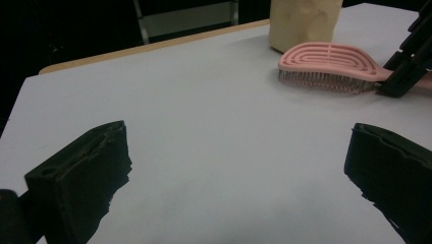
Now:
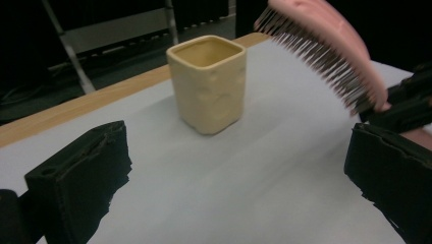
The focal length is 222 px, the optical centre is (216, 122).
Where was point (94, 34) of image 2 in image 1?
[166, 20]
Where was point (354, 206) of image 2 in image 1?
out of view
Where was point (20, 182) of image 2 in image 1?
[143, 72]
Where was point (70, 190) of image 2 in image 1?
on the gripper
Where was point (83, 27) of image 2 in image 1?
[157, 14]
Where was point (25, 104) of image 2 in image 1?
hidden
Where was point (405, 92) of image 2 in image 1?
moved
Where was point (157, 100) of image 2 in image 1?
[245, 37]
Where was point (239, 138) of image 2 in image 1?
hidden
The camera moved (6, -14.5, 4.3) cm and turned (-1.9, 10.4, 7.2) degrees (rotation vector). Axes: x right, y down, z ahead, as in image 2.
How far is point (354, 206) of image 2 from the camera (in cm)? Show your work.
In image 1: out of view, so can't triangulate
Depth by eye ≈ 23.5 cm
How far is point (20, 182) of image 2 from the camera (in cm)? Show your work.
In image 1: (143, 72)
Lens distortion: small
With the camera's turn undone = (143, 72) rotated by (1.9, -10.4, -7.2) degrees = (87, 73)
Parallax in y = 73 - 182 = -109 px
Pixels from centre = 73 - 122 = -49 px
Depth = (focal length * move down - pixels from centre * move ahead) / parallax = (222 * (-14.5) - (-49) * 4.3) / (-109) = (-3219 - (-210.7)) / (-109) = -3008.3 / (-109) = 27.6 cm
